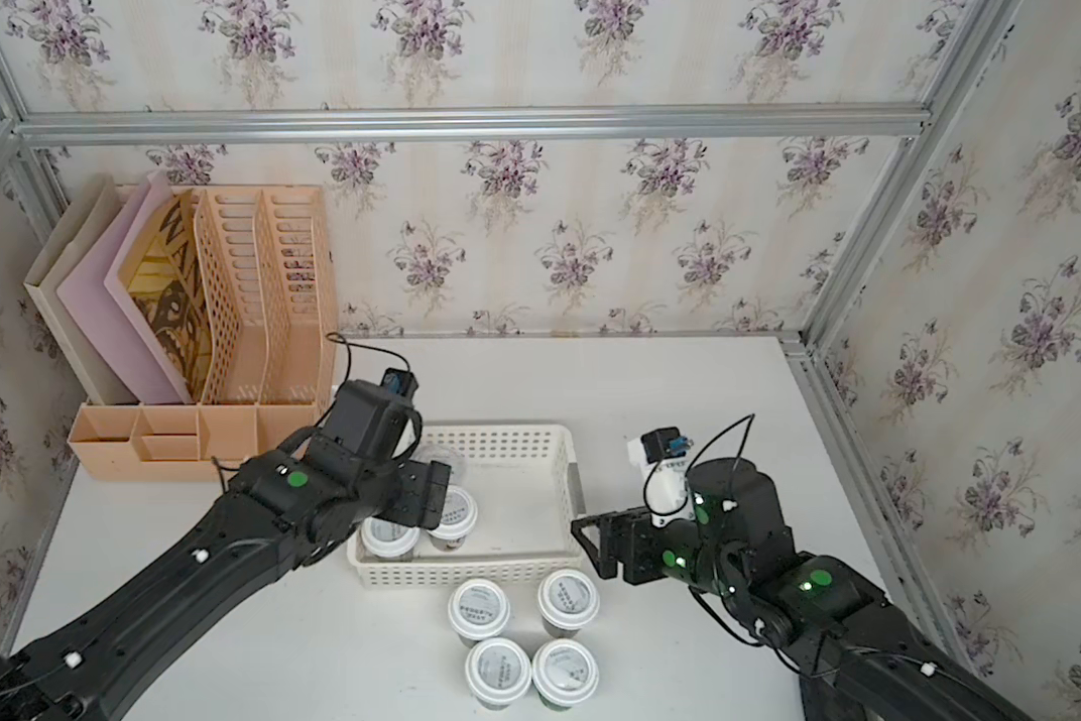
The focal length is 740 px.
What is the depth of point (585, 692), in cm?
79.0
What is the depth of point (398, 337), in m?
1.272
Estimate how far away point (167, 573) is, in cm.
48.4
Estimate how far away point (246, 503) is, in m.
0.542
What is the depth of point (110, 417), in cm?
101.3
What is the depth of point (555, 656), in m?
0.818
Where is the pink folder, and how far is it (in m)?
(122, 337), 0.935 m
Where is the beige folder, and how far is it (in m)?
(93, 369), 0.963 m
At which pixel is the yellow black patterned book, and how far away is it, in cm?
(182, 331), 103.3 cm
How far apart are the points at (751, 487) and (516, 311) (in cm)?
69.9
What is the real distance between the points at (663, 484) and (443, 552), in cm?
35.4
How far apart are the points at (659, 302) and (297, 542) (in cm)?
90.3
